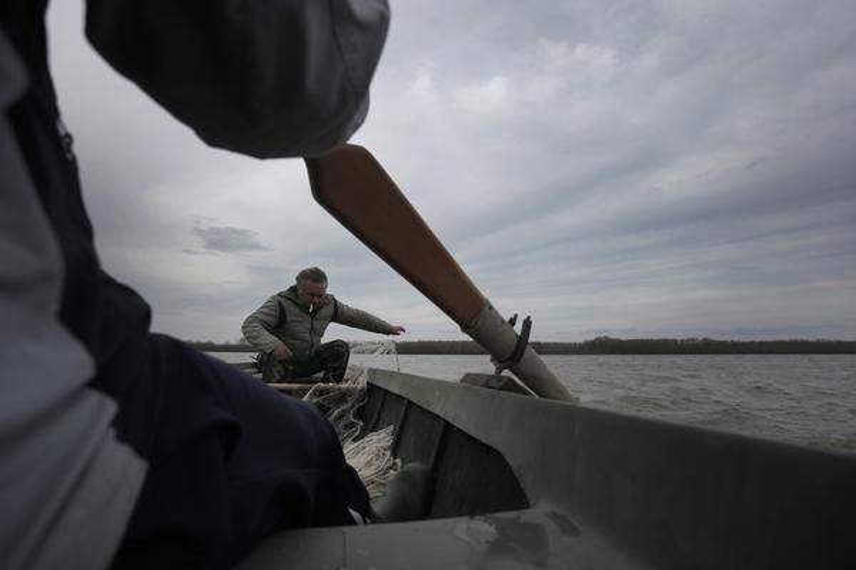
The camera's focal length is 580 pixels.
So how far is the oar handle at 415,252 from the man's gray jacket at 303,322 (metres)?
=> 1.87
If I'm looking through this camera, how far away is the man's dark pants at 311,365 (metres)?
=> 3.86
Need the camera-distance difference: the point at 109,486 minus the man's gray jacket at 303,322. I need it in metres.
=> -2.92
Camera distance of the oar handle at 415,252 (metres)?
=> 2.22
